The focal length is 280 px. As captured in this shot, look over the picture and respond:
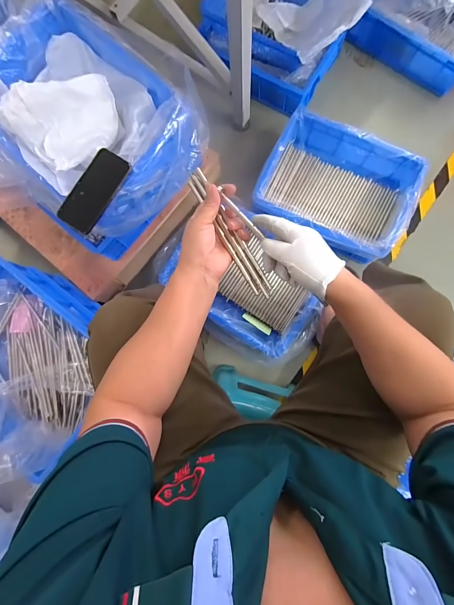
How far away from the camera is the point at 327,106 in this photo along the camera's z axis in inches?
42.61

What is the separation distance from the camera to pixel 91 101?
0.58m

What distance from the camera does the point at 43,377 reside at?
2.168 ft

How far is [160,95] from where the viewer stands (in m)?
0.56

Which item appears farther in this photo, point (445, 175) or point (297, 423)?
point (445, 175)

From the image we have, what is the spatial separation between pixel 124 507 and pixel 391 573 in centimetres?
17.3

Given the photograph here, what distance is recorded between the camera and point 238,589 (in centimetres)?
15.7

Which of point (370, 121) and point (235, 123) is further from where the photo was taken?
point (370, 121)

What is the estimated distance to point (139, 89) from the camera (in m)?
0.59

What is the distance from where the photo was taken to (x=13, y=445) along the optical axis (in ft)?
1.82

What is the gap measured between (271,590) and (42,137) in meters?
0.74

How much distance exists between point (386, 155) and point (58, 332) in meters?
1.01

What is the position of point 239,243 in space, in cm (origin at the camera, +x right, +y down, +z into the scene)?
(1.8, -8.5, 40.5)

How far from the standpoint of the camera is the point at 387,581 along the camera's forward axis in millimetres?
156

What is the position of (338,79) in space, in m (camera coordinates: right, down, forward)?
(0.407, -0.813, 1.026)

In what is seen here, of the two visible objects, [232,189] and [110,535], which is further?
[232,189]

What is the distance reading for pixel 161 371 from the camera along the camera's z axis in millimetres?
351

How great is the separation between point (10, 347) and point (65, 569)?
681 millimetres

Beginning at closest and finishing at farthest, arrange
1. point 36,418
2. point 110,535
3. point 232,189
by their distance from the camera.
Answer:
1. point 110,535
2. point 232,189
3. point 36,418

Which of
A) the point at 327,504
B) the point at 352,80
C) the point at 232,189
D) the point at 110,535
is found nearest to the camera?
the point at 110,535

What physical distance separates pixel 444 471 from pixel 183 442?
303mm

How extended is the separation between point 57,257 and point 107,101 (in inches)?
17.69

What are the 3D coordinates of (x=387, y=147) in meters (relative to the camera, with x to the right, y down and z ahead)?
(0.458, -0.441, 0.803)
